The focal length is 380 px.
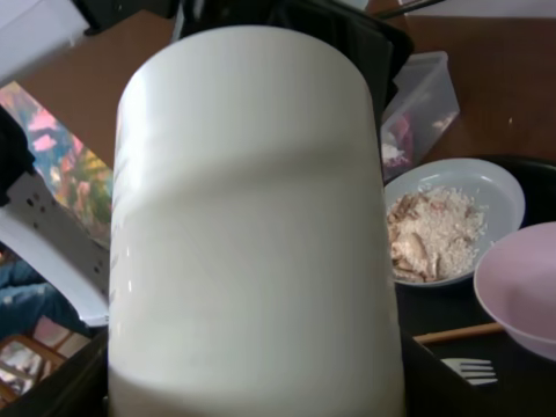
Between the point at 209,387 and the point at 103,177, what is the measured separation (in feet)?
8.577

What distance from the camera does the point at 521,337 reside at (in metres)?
0.287

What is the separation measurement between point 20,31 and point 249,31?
0.793 feet

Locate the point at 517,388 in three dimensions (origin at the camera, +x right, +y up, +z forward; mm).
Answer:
(191, -145, 312)

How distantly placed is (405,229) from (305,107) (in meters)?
0.411

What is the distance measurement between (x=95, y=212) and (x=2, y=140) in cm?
242.8

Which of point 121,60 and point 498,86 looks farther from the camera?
point 121,60

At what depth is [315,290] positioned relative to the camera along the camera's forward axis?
7.1 centimetres

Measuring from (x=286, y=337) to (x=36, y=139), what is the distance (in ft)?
8.827

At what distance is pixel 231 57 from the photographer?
0.078 meters

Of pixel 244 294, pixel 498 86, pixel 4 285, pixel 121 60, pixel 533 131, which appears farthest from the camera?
pixel 4 285

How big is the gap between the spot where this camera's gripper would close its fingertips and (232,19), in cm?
11.4

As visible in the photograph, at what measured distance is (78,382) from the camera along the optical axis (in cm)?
7.5

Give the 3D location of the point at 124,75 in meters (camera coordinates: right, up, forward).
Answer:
(-0.339, 0.293, 0.807)

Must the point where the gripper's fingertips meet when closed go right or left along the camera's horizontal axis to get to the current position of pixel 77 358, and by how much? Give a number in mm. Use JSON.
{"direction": "left", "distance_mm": 37}

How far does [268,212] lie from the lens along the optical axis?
0.072m

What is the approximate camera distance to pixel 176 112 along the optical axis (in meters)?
0.078

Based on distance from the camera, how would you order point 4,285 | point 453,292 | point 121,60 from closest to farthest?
1. point 453,292
2. point 121,60
3. point 4,285

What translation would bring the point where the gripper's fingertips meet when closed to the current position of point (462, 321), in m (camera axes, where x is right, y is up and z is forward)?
(0.184, -0.074, 0.278)

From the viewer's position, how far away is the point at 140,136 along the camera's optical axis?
0.081m

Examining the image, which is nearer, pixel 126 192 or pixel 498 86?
pixel 126 192

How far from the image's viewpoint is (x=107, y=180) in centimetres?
241.7

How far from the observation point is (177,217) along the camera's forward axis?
73 millimetres

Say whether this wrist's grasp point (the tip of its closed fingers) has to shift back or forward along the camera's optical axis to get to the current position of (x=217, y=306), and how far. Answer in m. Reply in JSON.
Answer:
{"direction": "back", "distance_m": 0.027}

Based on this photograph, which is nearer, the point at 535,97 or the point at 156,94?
the point at 156,94

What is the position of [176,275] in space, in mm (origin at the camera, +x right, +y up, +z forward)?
(-19, -13, 71)

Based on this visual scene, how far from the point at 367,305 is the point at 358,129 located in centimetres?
3.9
